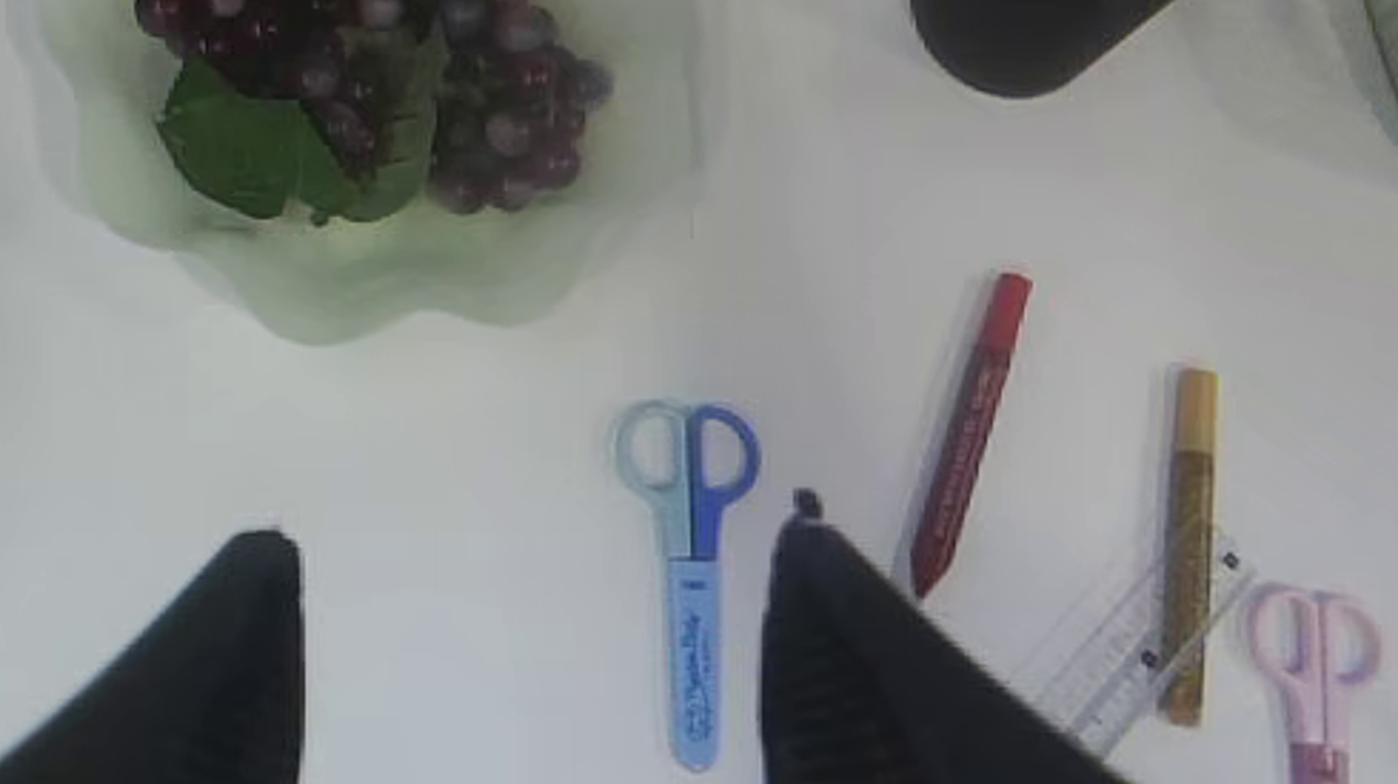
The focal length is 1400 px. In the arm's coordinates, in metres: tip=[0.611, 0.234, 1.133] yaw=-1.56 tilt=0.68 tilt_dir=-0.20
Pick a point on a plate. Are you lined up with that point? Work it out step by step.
Plate: pixel (112, 21)
Going straight down, the gripper lands at: (340, 672)
Error right in the image ≈ -0.087 m
Error up in the image ≈ 0.208 m
Image right, in the arm's axes = (cos(yaw), sin(yaw)) = (cos(-1.56), sin(-1.56)) = (0.011, -1.000)
Image up, in the arm's axes = (-sin(yaw), cos(yaw)) = (1.000, 0.011)
Move = error right × image right + error up × image up = -0.087 × (0.011, -1.000) + 0.208 × (1.000, 0.011) = (0.207, 0.089) m
Target = tip + move = (0.611, 0.234) + (0.207, 0.089) = (0.818, 0.323) m
Length of the move = √(0.207² + 0.089²) = 0.225 m
Lined up (within 0.02 m)? 0.225 ≥ 0.02, so no
